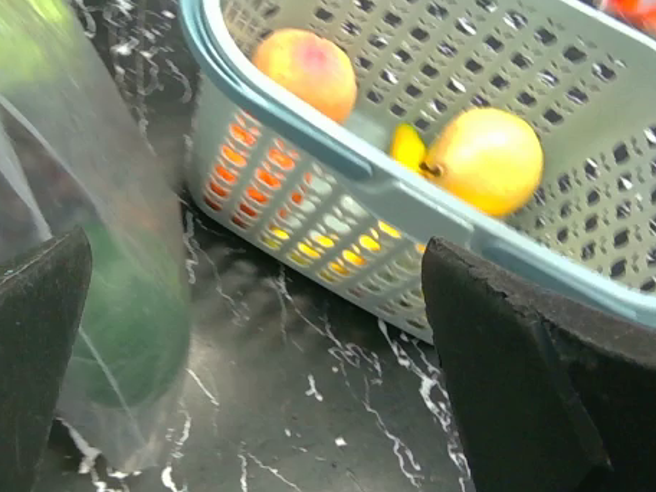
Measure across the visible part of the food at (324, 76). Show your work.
True size ≈ 7.5 cm
Opposite edges: (267, 38), (356, 97)
Apparent size = √((356 − 267)² + (97 − 38)²) = 107 px
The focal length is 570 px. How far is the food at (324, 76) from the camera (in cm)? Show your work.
Distance = focal length × true size ÷ apparent size = 570 × 7.5 ÷ 107 = 40.0 cm
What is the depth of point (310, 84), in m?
0.378
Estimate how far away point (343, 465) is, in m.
0.336
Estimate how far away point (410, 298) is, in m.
0.330
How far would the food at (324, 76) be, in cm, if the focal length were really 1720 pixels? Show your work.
Distance = focal length × true size ÷ apparent size = 1720 × 7.5 ÷ 107 = 120.6 cm
